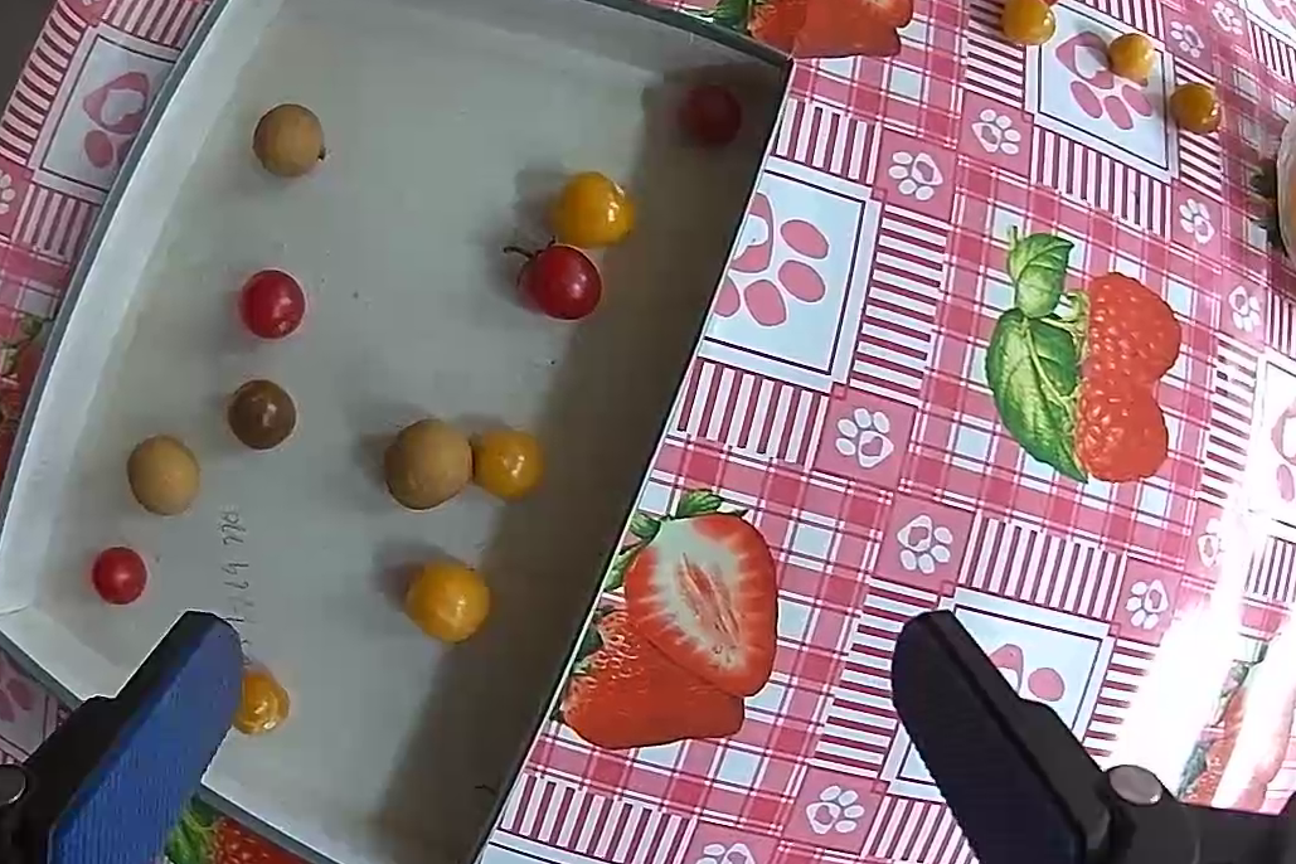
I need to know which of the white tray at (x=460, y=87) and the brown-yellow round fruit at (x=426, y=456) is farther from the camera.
It's the white tray.
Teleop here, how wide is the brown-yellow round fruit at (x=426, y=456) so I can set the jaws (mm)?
The brown-yellow round fruit at (x=426, y=456): about 26 millimetres.
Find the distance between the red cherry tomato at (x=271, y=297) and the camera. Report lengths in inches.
That's 9.5 inches.
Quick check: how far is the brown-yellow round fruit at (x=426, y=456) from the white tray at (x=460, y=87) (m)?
Close to 0.135 metres.
